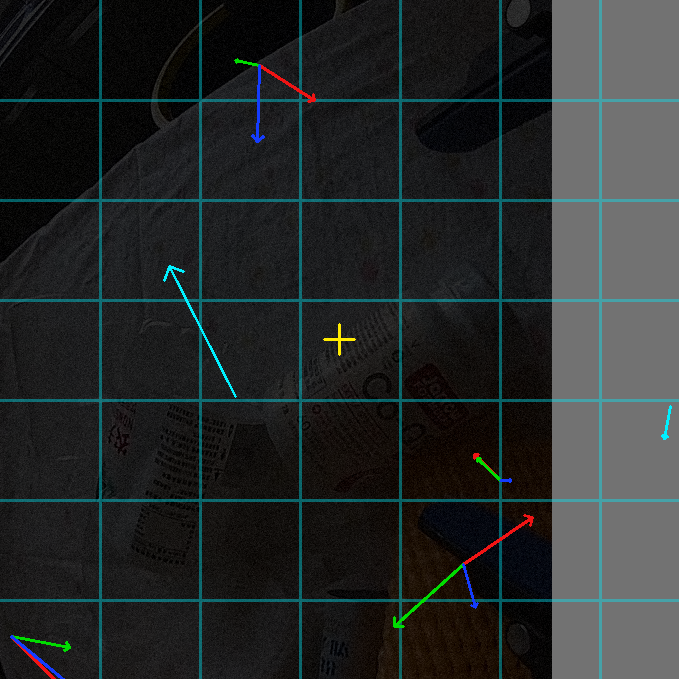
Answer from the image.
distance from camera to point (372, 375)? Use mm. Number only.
126
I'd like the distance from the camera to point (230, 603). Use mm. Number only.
164
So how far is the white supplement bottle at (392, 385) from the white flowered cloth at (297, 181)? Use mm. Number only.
137
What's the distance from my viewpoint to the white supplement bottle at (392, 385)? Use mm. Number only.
123
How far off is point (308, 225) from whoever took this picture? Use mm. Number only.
209
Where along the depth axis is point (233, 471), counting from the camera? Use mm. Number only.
160
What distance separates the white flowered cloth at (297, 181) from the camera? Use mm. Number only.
221
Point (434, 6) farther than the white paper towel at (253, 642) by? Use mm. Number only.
64
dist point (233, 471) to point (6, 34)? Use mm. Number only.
1160
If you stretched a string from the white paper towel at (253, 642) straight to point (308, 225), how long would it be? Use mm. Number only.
181
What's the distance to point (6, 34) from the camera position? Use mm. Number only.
749
